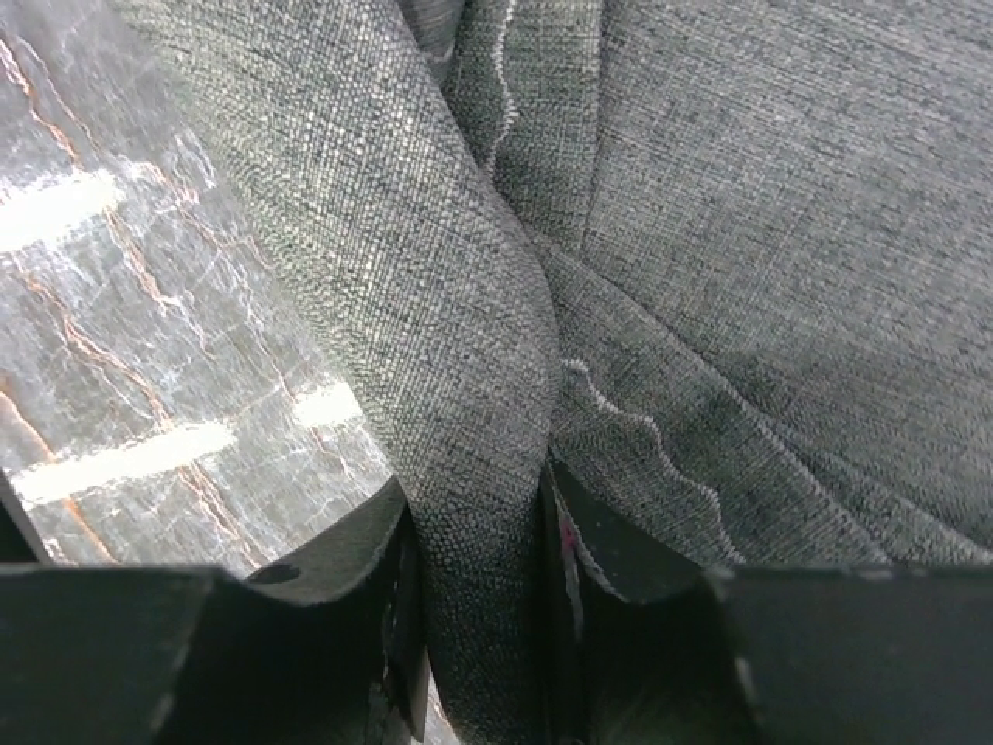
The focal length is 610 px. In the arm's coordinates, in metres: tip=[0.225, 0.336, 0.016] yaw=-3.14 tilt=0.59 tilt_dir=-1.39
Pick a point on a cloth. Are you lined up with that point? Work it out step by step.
Cloth: pixel (671, 241)
Where the gripper would land: (485, 458)
Error right in the picture ~ 0.040 m
Error up in the picture ~ 0.053 m
Picture right, in the arm's axes = (cos(yaw), sin(yaw)) = (cos(-3.14), sin(-3.14)) = (-1.000, -0.002)
Picture up, in the arm's axes = (-sin(yaw), cos(yaw)) = (0.002, -1.000)
Move = error right * picture right + error up * picture up = 0.040 * (-1.000, -0.002) + 0.053 * (0.002, -1.000) = (-0.040, -0.053) m
Target = tip + move = (0.225, 0.336) + (-0.040, -0.053) = (0.185, 0.283) m
Distance to move = sqrt((-0.040)**2 + (-0.053)**2) = 0.066 m
Lined up (within 0.02 m)? 0.066 >= 0.02, so no
